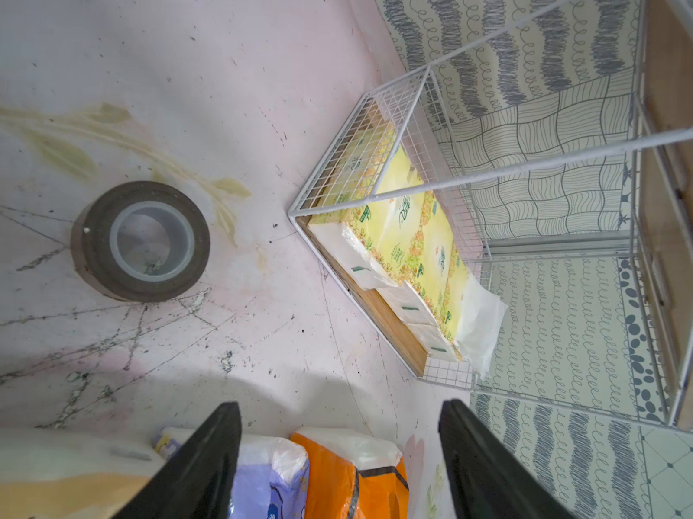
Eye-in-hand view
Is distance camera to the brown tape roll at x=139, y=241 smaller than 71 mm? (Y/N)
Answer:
N
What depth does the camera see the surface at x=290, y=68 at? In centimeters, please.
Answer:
25.4 cm
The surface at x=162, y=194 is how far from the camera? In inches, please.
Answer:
5.8 in
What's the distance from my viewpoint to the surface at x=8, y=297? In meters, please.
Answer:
0.121 m
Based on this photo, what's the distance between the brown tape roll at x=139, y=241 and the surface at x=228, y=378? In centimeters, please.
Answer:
10.1 cm
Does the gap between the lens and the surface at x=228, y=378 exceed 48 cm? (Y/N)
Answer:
N
